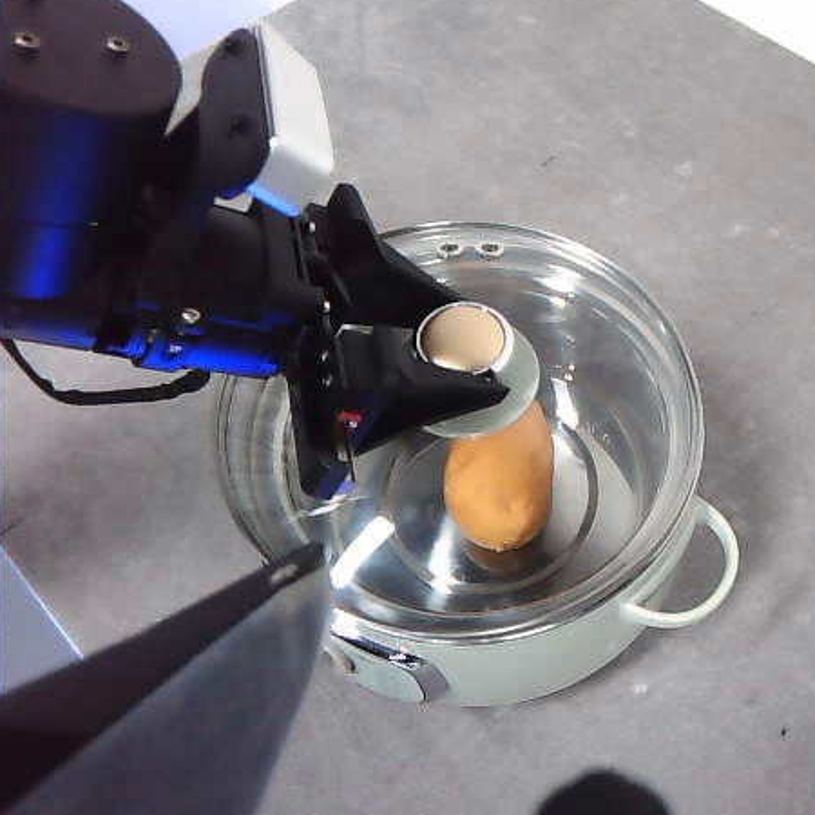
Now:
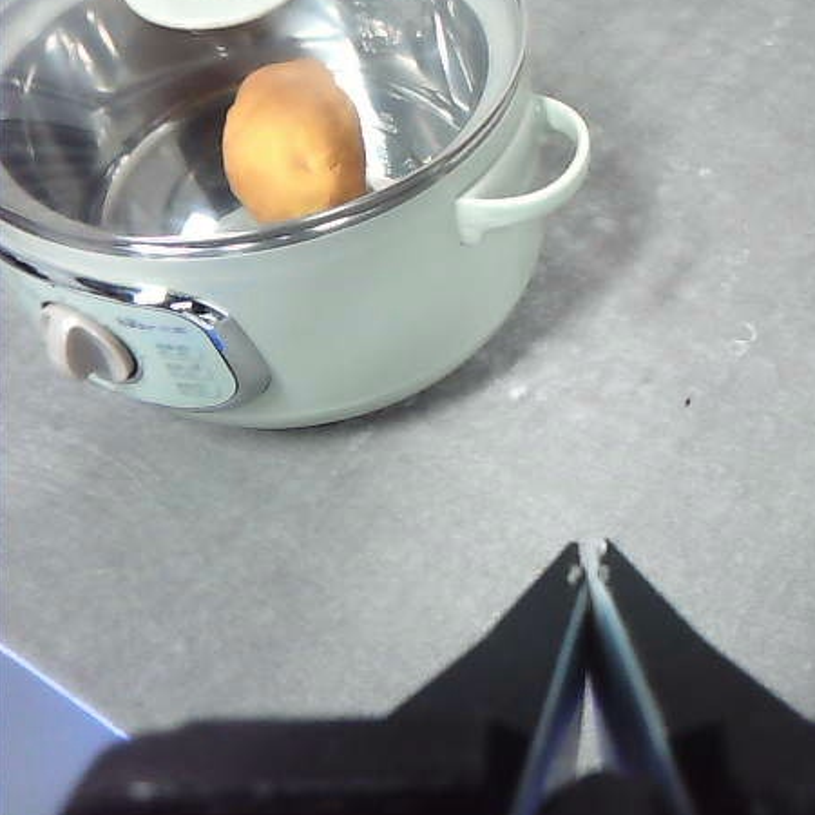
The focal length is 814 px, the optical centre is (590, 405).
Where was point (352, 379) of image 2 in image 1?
[514, 692]
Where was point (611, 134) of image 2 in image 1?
[762, 431]
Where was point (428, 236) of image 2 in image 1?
[600, 624]
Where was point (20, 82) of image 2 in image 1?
hidden
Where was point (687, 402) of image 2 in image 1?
[783, 732]
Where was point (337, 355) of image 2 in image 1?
[509, 684]
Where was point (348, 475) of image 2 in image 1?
[491, 740]
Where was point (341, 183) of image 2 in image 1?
[532, 519]
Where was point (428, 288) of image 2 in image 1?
[589, 647]
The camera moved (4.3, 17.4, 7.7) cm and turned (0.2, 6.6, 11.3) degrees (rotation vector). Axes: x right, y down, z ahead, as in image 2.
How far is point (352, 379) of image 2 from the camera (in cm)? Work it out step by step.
Match in image 1: (514, 692)
Lens distortion: small
Corrected for the turn = (514, 692) rotated by (-0.2, -6.6, -11.3) degrees = (478, 718)
Shift in y = 718 - 379 = 339 px
Pixels from centre = 718 - 405 = 313 px
Depth = (focal length * move down - pixels from centre * move ahead) / shift = (814 * 17.4 - 313 * 7.7) / 339 = (14163.6 - 2410.1) / 339 = 11753.5 / 339 = 34.7 cm
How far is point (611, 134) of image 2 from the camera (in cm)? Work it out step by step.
Match in image 1: (762, 431)
Lens distortion: small
Corrected for the turn = (762, 431) rotated by (-0.2, -6.6, -11.3) degrees = (669, 409)
Shift in y = 409 - 134 = 275 px
Pixels from centre = 409 - 405 = 4 px
Depth = (focal length * move down - pixels from centre * move ahead) / shift = (814 * 17.4 - 4 * 7.7) / 275 = (14163.6 - 30.8) / 275 = 14132.8 / 275 = 51.4 cm
